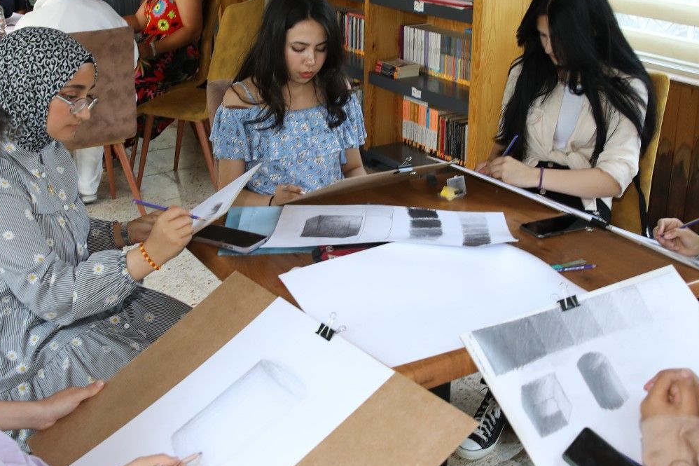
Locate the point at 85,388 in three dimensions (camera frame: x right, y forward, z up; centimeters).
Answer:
(-44, 141, -26)

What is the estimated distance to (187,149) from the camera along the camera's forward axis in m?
5.37

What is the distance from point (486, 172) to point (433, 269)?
2.38 ft

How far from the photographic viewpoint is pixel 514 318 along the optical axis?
1369mm

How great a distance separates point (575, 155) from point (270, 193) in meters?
0.91

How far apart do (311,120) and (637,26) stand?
1.49 metres

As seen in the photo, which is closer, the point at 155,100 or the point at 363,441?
the point at 363,441

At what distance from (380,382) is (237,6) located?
3047mm

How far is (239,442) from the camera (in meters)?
1.20

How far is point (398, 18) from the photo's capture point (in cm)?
434

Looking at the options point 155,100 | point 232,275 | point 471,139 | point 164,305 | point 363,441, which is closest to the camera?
point 363,441

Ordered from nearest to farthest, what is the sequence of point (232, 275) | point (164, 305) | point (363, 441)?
1. point (363, 441)
2. point (232, 275)
3. point (164, 305)

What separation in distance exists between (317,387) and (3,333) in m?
0.82

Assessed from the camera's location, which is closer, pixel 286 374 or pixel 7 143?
pixel 286 374

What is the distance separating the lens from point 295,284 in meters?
1.60

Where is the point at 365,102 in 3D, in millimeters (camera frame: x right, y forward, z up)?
(83, 4421, 678)

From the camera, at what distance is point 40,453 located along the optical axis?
52.7 inches

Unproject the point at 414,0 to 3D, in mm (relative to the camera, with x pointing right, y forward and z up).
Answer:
(292, 3863, 1056)

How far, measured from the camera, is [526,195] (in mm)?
2060

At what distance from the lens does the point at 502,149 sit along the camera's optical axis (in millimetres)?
2583

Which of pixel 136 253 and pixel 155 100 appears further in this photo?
pixel 155 100

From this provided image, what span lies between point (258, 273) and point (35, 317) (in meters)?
0.50

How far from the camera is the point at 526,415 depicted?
1.21 meters
